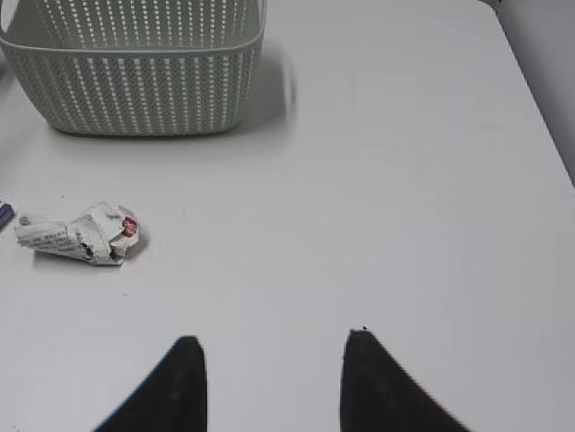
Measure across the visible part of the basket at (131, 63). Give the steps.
True size ≈ 18.9 cm
Edge pixels: (11, 67), (258, 67)
Apparent size = 258 − 11 = 247 px
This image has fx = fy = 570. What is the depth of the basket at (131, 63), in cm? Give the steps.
Distance from the camera = focal length × true size / apparent size = 570 × 18.9 / 247 = 43.6 cm
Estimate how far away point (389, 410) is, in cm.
8.8
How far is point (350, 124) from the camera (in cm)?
52.4
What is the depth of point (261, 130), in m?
0.516
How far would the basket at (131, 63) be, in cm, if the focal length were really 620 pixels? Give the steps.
Distance from the camera = focal length × true size / apparent size = 620 × 18.9 / 247 = 47.4 cm
